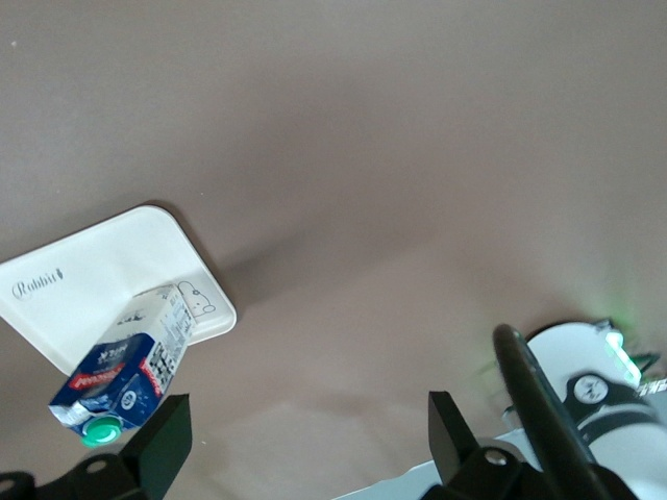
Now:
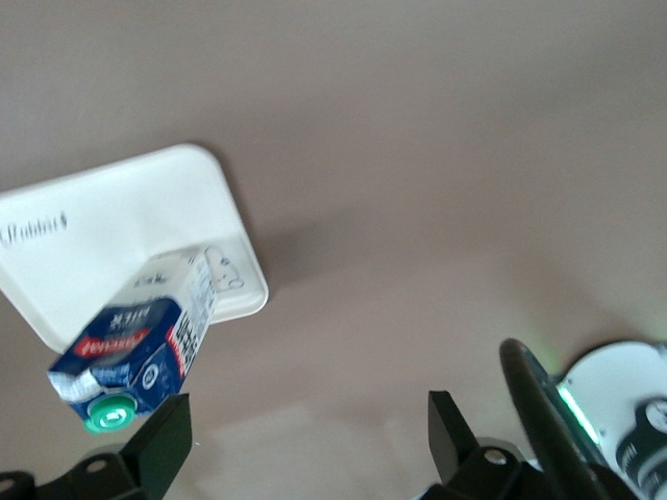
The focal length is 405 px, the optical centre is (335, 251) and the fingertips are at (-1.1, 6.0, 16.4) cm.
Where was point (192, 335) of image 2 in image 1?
[167, 360]
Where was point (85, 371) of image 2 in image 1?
[75, 402]
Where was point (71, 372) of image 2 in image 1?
[66, 403]
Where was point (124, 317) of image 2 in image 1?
[108, 353]
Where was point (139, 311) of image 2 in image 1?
[119, 347]
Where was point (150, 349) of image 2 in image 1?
[125, 379]
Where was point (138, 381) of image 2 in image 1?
[118, 405]
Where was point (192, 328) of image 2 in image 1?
[167, 354]
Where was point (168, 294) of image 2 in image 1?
[142, 331]
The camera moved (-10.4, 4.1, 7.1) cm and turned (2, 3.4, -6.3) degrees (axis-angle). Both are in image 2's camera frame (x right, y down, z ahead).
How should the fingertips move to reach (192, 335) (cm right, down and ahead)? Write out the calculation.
Same point in image 1: (167, 360)
Lens distortion: small
With the camera's turn undone = (167, 360) rotated by (-2, -3.4, 6.3) degrees = (124, 357)
Parallax in x = 124 − 192 = -68 px
Pixels from centre = 124 − 335 = -211 px
Depth = (focal length × move right − pixels from centre × move ahead) / parallax = (405 × (-10.4) − (-211) × 7.1) / (-68) = (-4212 − (-1498.1)) / (-68) = -2713.9 / (-68) = 39.9 cm
Right of the camera ≈ -14.2 cm
Down from the camera ≈ 8.4 cm
Offset = (right, down, depth) − fingertips = (-14.2, 8.4, 39.9) − (-1.1, 6.0, 16.4) = (-13.1, 2.4, 23.5) cm
If I closed now, would that point be between the fingertips? no
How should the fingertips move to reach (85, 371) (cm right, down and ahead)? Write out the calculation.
Same point in image 1: (75, 402)
Lens distortion: small
With the camera's turn undone = (75, 402) rotated by (-2, -3.4, 6.3) degrees = (19, 393)
Parallax in x = 19 − 85 = -66 px
Pixels from centre = 19 − 335 = -316 px
Depth = (focal length × move right − pixels from centre × move ahead) / parallax = (405 × (-10.4) − (-316) × 7.1) / (-66) = (-4212 − (-2243.6)) / (-66) = -1968.4 / (-66) = 29.8 cm
Right of the camera ≈ -18.6 cm
Down from the camera ≈ 8.9 cm
Offset = (right, down, depth) − fingertips = (-18.6, 8.9, 29.8) − (-1.1, 6.0, 16.4) = (-17.5, 2.9, 13.4) cm
If I closed now, would that point be between the fingertips? no
